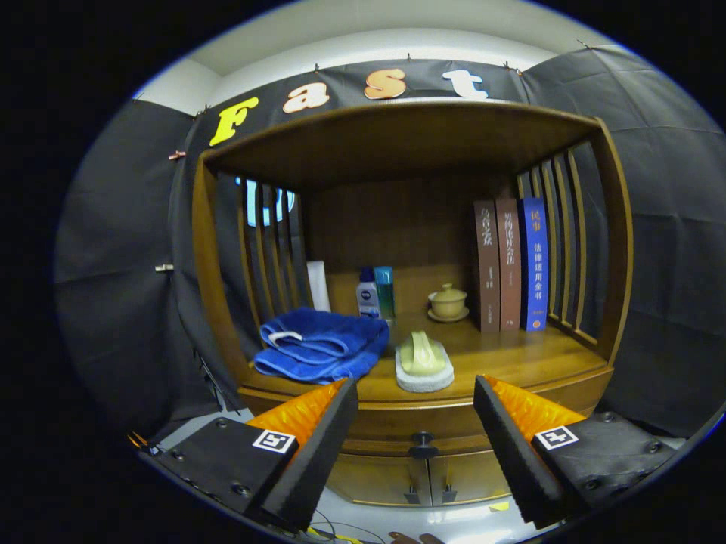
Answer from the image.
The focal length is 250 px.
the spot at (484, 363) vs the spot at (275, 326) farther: The spot at (275, 326)
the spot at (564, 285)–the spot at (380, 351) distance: 34.0 cm
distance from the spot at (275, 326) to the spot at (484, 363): 32.3 cm
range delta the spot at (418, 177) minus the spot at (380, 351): 14.8 cm
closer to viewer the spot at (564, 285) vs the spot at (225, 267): The spot at (564, 285)
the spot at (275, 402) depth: 28.0 cm
